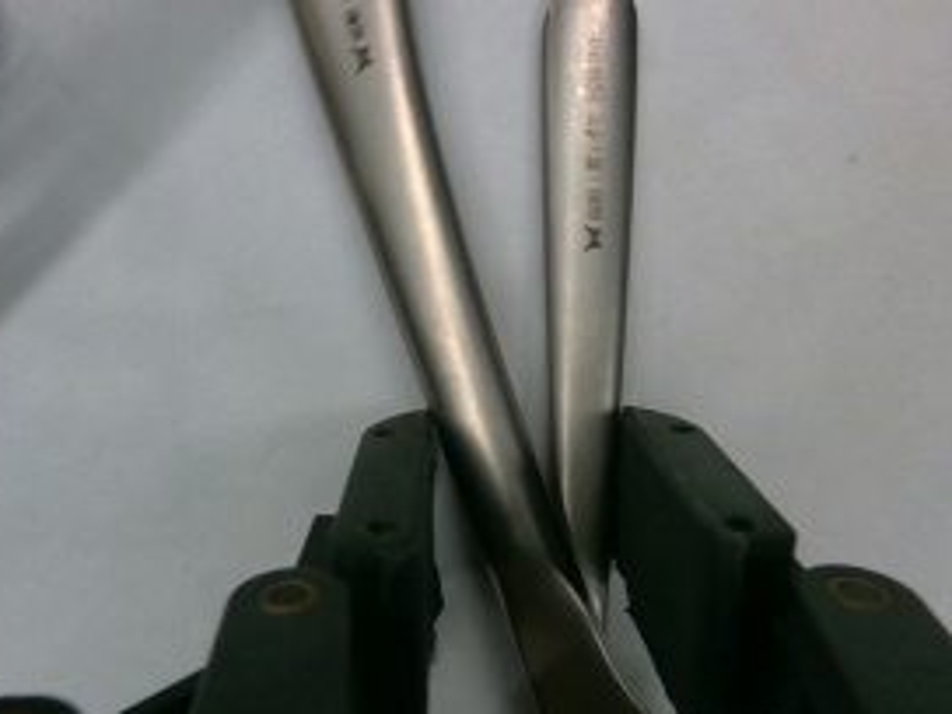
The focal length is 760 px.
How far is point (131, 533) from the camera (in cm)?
10.6
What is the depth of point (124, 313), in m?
0.105
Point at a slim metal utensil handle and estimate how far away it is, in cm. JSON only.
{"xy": [593, 250], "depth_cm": 10.5}
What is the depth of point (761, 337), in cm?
10.8
